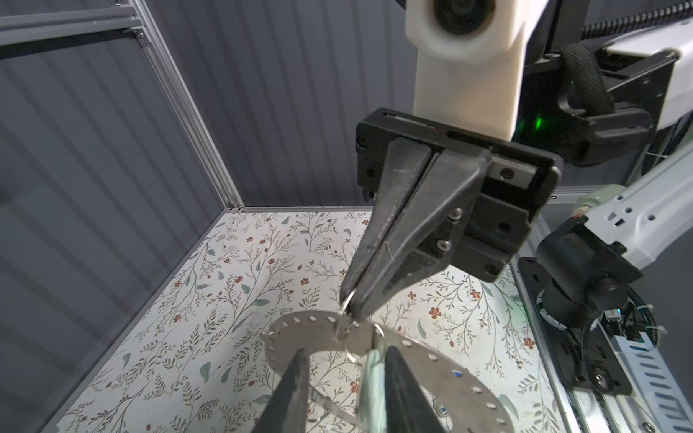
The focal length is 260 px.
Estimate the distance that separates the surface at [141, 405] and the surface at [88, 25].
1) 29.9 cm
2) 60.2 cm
2) 60.2 cm
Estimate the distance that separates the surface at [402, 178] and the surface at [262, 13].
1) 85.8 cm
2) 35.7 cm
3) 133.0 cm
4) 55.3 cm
4) 55.3 cm
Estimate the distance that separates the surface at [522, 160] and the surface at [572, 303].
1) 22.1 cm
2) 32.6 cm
2) 32.6 cm
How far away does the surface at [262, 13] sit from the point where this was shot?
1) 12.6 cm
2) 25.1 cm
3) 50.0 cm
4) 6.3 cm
3) 50.0 cm
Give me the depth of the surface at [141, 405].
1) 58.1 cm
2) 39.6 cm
2) 39.6 cm
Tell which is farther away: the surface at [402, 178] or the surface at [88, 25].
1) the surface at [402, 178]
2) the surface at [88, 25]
2) the surface at [88, 25]
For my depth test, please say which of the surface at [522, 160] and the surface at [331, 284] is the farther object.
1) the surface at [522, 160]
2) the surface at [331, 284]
2) the surface at [331, 284]
